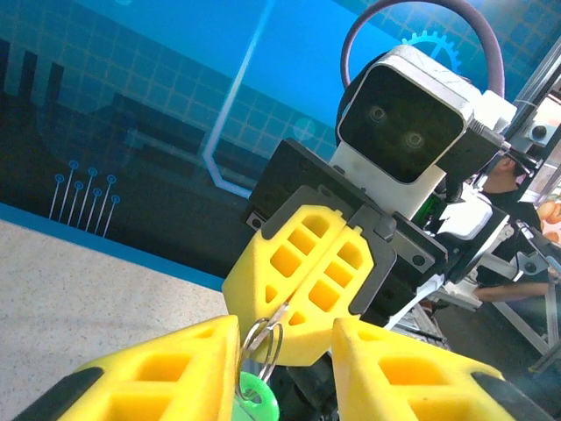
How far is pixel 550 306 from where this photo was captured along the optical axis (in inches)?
115.25

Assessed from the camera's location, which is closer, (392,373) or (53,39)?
(392,373)

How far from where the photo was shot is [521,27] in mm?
621

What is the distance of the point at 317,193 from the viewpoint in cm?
15.4

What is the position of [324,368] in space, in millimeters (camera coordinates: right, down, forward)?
(62, 220, 472)

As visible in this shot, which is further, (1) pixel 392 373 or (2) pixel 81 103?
(2) pixel 81 103

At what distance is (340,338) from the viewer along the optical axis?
79 millimetres

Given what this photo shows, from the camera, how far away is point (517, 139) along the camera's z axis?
26.40 inches

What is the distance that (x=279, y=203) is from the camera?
0.614 ft

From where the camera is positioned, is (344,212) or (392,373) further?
(344,212)

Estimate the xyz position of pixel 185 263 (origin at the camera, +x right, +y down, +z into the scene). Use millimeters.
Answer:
(-215, 121, 771)

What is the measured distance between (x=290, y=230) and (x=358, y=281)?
3.3 centimetres

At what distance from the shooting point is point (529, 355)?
285.0cm

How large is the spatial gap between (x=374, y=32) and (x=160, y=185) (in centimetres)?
49.8

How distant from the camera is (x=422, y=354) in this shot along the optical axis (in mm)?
69

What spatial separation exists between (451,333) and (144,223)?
259.4 centimetres

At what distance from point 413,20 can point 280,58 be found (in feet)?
0.809
